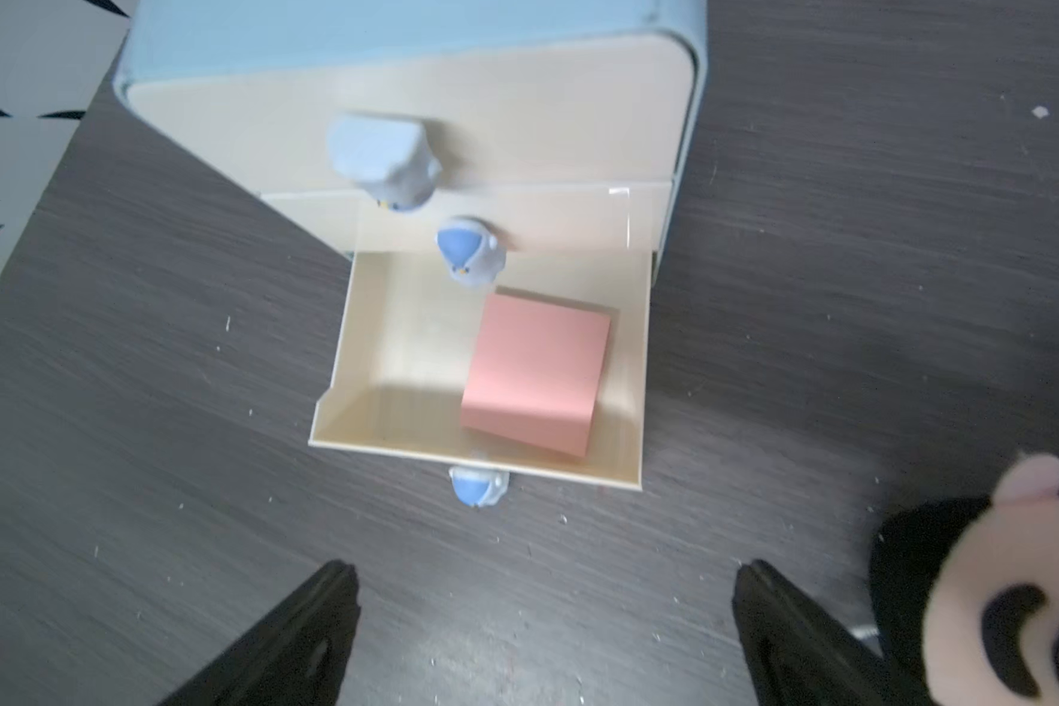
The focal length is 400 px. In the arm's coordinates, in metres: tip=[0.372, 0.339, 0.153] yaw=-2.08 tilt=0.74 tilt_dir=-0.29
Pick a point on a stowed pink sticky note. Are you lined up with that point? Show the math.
Stowed pink sticky note: at (536, 373)
Where the gripper would land, going straight down: (603, 512)
Offset right in the image ≈ -0.035 m
Offset up in the image ≈ 0.071 m
Image right, in the arm's axes = (cos(yaw), sin(yaw)) = (cos(-2.08), sin(-2.08)) = (-0.487, -0.873)
Image up, in the arm's axes = (-sin(yaw), cos(yaw)) = (0.873, -0.487)
Move = offset right × image right + offset up × image up = -0.035 × (-0.487, -0.873) + 0.071 × (0.873, -0.487) = (0.079, -0.004) m
Goal = tip + move = (0.372, 0.339) + (0.079, -0.004) = (0.451, 0.335) m
Distance to move = √(0.079² + (-0.004)²) = 0.079 m
Lined up (within 0.02 m)? 0.079 ≥ 0.02, so no
